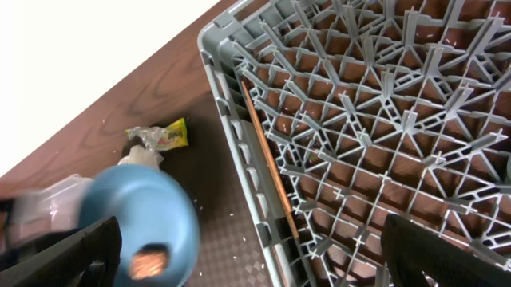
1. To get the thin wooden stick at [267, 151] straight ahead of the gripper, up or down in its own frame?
down
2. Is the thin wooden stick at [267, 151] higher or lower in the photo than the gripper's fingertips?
higher
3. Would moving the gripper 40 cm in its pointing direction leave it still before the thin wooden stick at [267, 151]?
no
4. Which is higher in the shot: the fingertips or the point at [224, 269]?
the fingertips
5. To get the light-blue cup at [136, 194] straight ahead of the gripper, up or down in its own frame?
down
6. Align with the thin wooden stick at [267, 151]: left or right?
right
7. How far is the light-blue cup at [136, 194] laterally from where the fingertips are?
18.8 cm left
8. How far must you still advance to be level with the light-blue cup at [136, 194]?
about 26.6 cm
